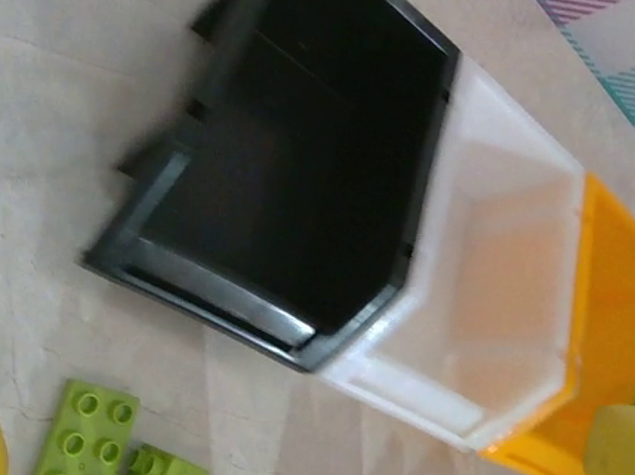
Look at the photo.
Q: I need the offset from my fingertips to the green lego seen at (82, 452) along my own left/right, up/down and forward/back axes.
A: The move is 8.4 cm to the left, 11.6 cm down and 10.1 cm forward.
